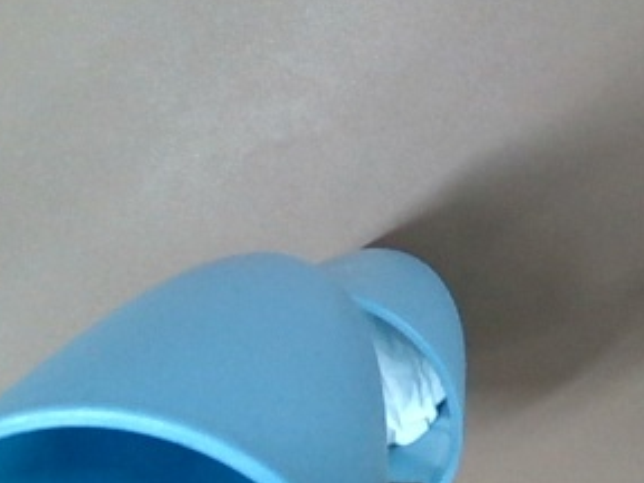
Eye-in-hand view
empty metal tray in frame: No.
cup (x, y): (166, 423)
